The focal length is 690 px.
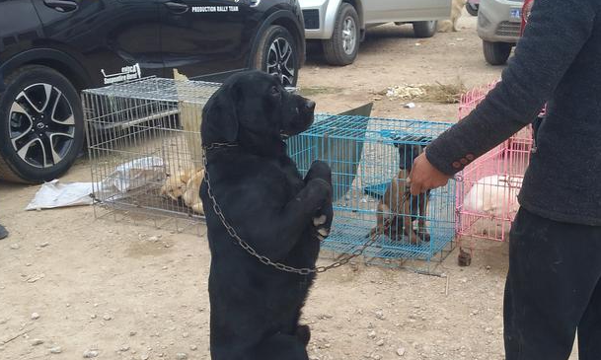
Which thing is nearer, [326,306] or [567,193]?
[567,193]

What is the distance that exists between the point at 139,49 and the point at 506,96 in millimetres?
4547

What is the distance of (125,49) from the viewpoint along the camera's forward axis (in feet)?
19.2

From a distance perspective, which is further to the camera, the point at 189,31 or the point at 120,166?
the point at 189,31

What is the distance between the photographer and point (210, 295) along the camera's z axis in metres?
2.76

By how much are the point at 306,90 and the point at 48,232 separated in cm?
433

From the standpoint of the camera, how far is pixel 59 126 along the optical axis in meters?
5.60

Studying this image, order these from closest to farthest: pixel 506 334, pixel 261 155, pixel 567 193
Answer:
pixel 567 193
pixel 506 334
pixel 261 155

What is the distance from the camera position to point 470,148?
2020mm

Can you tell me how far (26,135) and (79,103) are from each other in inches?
19.0

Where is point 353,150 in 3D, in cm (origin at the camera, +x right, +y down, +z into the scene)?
(34, -19, 431)

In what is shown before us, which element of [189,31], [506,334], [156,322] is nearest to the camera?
[506,334]

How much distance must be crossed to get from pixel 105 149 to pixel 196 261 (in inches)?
50.9

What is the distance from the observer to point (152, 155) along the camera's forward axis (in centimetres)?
504

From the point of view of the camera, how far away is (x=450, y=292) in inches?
147

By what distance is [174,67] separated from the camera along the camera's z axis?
6.17 m

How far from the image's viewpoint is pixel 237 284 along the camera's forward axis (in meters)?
2.64

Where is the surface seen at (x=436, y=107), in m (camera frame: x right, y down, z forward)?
(1.51, -0.81, 7.53)

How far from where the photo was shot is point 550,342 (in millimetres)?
2199

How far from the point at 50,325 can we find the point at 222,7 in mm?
3693

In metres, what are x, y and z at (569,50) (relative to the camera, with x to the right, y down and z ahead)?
(0.73, -0.35, 1.78)

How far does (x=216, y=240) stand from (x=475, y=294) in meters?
1.64

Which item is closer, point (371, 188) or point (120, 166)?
point (371, 188)
